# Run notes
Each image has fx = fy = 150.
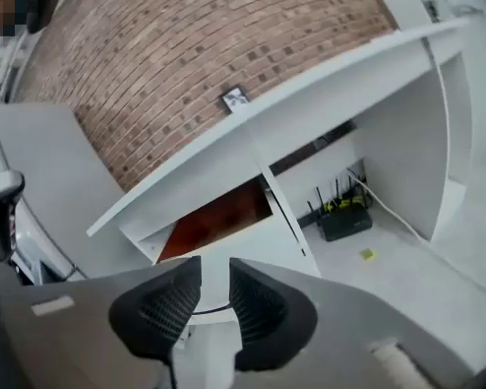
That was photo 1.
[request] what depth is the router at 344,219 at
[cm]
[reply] The router at 344,219 sits about 78.5 cm away.
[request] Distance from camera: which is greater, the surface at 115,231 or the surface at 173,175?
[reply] I'd go with the surface at 115,231.
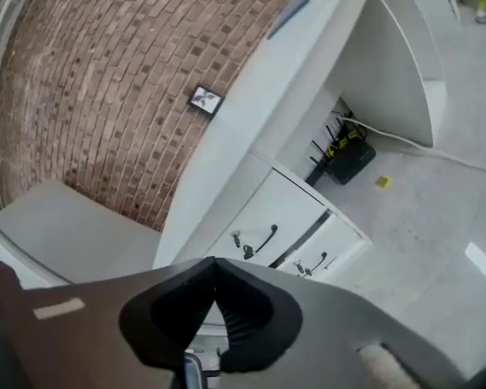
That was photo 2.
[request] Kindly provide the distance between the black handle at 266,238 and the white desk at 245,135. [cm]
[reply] Around 24.1 cm, point to point.
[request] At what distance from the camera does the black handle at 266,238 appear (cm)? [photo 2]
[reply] 33.7 cm or so.
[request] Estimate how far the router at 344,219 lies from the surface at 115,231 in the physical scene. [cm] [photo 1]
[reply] It comes to 118.7 cm.
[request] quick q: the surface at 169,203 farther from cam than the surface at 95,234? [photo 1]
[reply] No
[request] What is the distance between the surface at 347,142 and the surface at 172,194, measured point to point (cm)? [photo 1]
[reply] 78.7 cm or so.
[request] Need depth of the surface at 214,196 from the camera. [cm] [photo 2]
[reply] The depth is 18.0 cm.
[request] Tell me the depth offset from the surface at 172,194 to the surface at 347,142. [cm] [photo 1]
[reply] 41.4 cm farther.
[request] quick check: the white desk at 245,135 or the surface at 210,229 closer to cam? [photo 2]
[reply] The white desk at 245,135 is nearer the lens.
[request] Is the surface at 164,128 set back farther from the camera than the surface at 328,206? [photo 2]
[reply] Yes
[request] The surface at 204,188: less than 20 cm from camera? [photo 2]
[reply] No
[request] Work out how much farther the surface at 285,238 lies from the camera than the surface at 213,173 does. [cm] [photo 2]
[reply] 11.9 cm farther.
